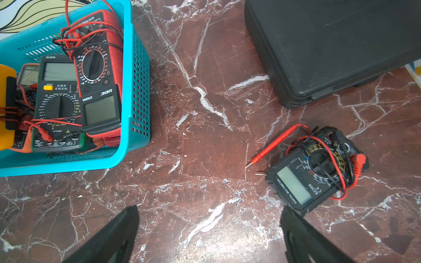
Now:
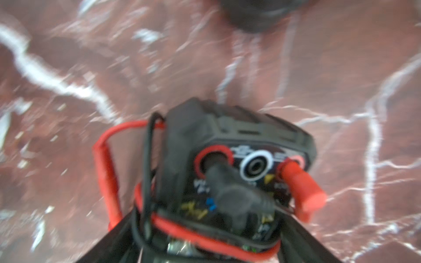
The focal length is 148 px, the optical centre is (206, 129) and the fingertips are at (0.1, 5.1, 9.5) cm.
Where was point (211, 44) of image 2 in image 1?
[272, 109]
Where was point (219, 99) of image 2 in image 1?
[272, 128]
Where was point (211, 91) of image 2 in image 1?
[269, 124]
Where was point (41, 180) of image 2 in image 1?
[188, 142]
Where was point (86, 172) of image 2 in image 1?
[208, 143]
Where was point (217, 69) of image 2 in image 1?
[273, 117]
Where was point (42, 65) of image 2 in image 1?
[208, 102]
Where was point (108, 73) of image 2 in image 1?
[231, 109]
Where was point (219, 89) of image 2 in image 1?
[272, 124]
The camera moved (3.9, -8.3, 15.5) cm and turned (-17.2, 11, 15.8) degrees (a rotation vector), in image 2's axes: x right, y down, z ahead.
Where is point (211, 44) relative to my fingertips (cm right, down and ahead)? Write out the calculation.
Match in image 1: (272, 109)
Lens distortion: small
Without the rotation = (272, 109) rotated by (17.2, -11, -15.8) degrees = (231, 49)
Shift in x = 231 - 211 = 20 px
Pixels from centre = 231 - 206 = 25 px
Depth = (focal length * move right - pixels from centre * move ahead) / shift = (148 * 3.9 - 25 * 15.5) / 20 = (577.2 - 387.5) / 20 = 189.7 / 20 = 9.5 cm
Right of the camera ~ 0.3 cm
Down from the camera ~ -5.1 cm
Offset = (right, down, depth) - fingertips = (0.3, -5.1, 9.5) - (0.1, 5.1, 9.5) = (0.2, -10.2, 0.0) cm
Would closing now pinch that exact spot? no
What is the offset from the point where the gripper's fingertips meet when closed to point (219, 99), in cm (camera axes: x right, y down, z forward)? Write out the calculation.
Match in image 1: (272, 128)
Lens distortion: small, but non-square pixels can throw off triangulation
Depth by eye ~ 9.9 cm
Right of the camera = (x - centre x) * depth / focal length = (219 - 206) * 9.9 / 148 = 0.9 cm
Down from the camera = (y - centre y) * depth / focal length = (99 - 129) * 9.9 / 148 = -2.0 cm
Offset = (right, down, depth) - fingertips = (0.9, -2.0, 9.9) - (0.1, 5.1, 9.5) = (0.8, -7.1, 0.4) cm
Would closing now pinch that exact spot? no
